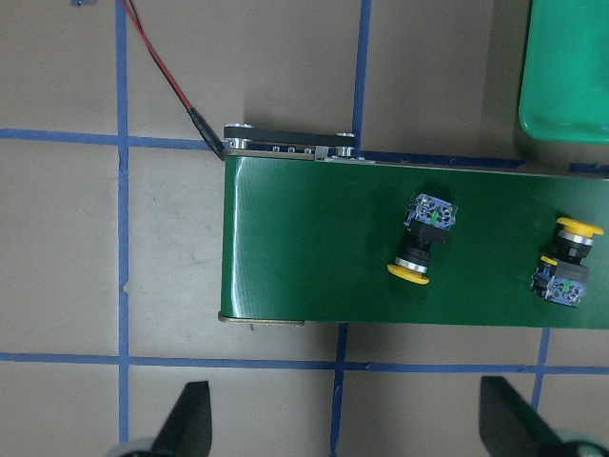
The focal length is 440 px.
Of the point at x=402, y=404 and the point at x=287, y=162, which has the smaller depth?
point at x=287, y=162
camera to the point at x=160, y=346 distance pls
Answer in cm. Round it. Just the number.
49
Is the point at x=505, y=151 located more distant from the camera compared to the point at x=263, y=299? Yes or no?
yes
